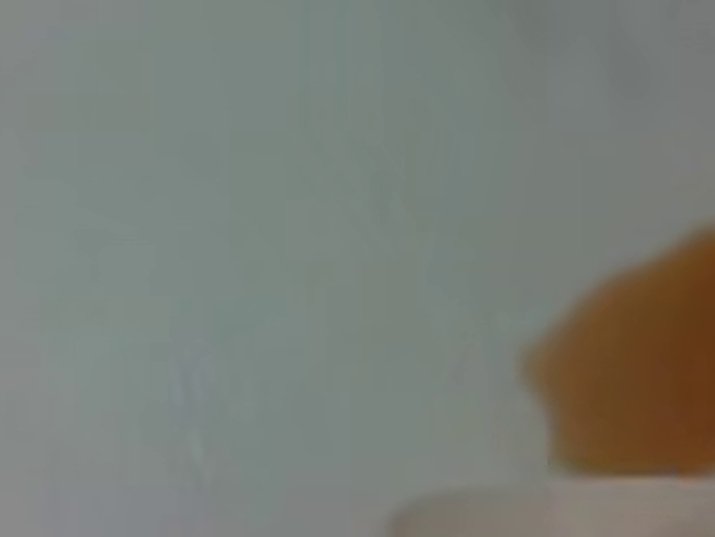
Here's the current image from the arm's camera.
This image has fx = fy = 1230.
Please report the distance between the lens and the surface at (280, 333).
I'd estimate 9.2 in.
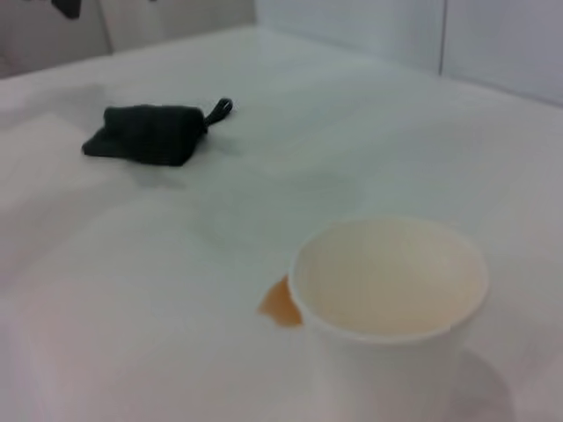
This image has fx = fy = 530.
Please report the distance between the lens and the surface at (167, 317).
I'd estimate 11.7 in.
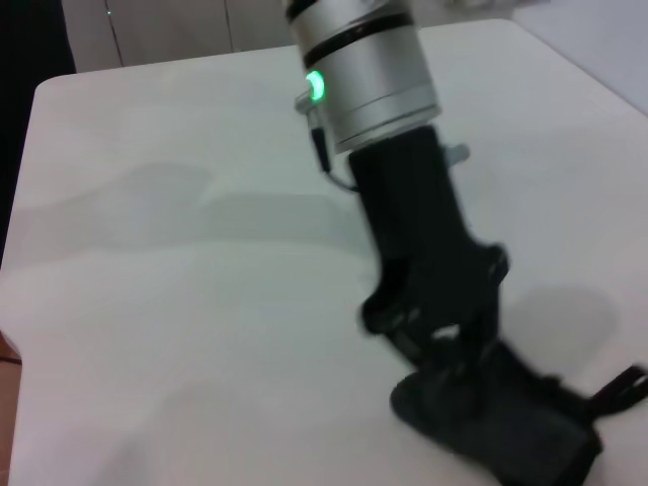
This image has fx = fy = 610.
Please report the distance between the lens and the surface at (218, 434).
I'd estimate 13.5 in.
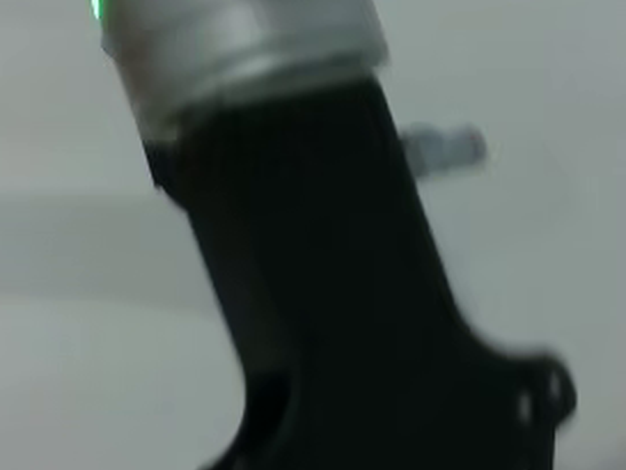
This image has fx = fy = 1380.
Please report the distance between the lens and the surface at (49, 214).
I'd estimate 20.2 in.
